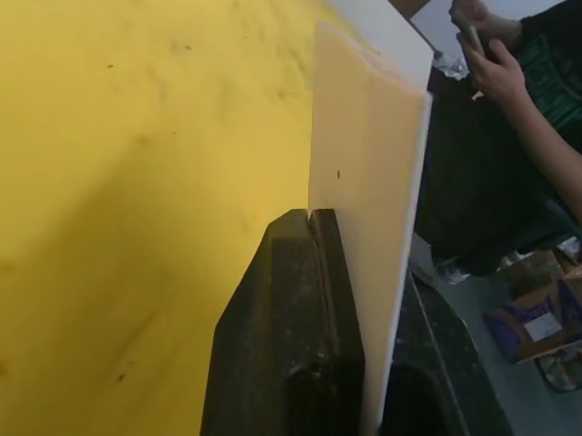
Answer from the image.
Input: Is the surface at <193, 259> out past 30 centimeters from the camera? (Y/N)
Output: N
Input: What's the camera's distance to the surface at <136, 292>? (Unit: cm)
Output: 13.3 centimeters
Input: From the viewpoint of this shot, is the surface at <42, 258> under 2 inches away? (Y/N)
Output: N
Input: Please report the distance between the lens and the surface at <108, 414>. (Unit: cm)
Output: 11.2 centimeters
